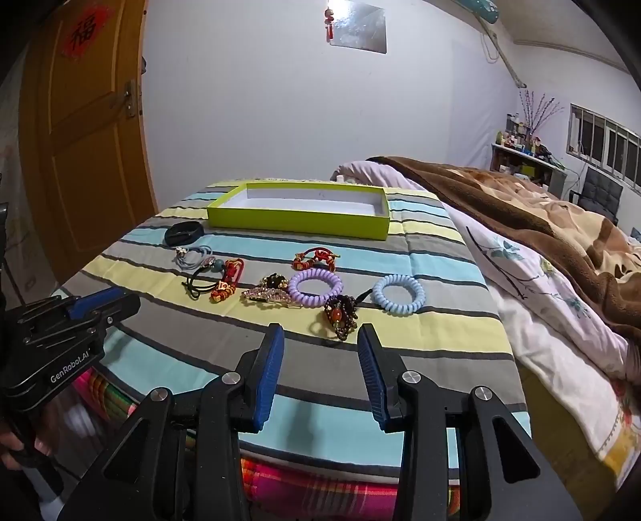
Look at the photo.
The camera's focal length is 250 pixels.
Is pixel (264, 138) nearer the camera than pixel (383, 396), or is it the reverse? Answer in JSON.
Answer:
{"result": "pixel (383, 396)"}
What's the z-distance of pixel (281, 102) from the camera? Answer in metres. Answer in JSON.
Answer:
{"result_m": 1.153}
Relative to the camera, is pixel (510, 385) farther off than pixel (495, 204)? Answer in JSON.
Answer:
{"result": false}
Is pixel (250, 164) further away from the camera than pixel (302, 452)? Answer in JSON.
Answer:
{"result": true}
